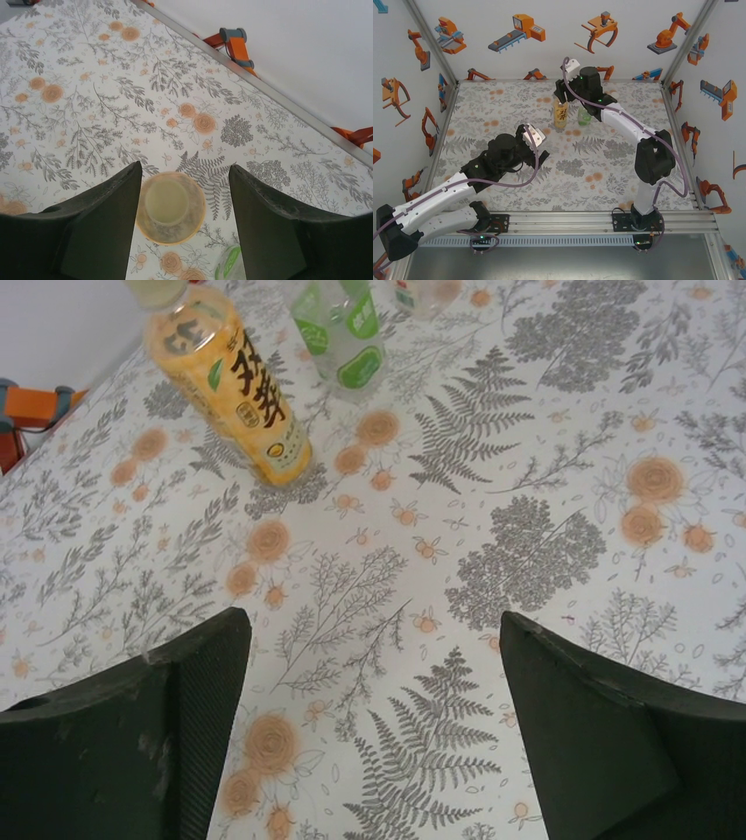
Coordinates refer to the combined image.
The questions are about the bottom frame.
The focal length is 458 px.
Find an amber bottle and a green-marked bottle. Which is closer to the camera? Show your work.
Amber bottle: at (233, 385), depth ≈ 30.3 cm
Green-marked bottle: at (347, 333), depth ≈ 36.8 cm
Compare the depths: 30.3 < 36.8
Closer: amber bottle
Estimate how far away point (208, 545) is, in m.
0.430
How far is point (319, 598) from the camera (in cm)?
38.7
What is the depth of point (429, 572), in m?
0.373
